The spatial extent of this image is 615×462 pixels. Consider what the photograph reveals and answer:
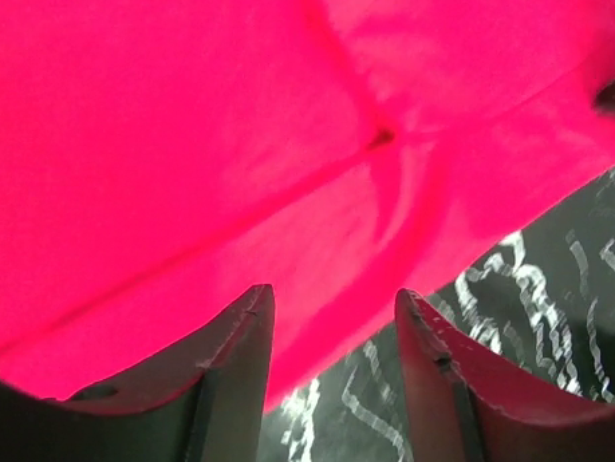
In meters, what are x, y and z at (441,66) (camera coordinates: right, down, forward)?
(0.082, -0.101, 0.316)

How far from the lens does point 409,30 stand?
0.31 m

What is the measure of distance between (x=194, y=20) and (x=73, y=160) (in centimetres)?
9.3

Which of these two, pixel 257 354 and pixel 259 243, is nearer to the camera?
pixel 257 354

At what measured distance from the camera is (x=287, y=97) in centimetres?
28.9

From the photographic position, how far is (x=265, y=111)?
0.29m

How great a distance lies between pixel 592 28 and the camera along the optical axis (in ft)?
1.16

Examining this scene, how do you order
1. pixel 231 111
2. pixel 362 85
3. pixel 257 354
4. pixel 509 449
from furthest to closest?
pixel 362 85, pixel 231 111, pixel 257 354, pixel 509 449

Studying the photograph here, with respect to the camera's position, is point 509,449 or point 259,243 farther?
point 259,243

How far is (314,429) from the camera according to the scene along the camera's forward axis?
0.32m

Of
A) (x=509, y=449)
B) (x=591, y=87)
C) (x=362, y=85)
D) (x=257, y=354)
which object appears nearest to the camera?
(x=509, y=449)

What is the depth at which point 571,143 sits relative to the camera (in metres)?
0.36

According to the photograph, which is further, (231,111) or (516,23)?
(516,23)

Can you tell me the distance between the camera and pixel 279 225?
0.29 meters

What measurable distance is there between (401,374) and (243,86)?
0.660ft

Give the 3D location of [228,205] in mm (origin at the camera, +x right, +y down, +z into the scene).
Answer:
(-42, -14, 284)

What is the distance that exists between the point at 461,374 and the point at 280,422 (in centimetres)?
24.4

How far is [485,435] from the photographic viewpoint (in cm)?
6.2

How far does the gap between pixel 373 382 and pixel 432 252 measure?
90 mm

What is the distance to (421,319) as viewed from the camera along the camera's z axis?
0.12m

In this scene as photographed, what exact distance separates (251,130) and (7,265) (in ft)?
0.44

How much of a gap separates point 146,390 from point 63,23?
23.2cm

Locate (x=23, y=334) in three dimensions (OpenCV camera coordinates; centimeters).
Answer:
(-13.6, 4.9, 25.7)
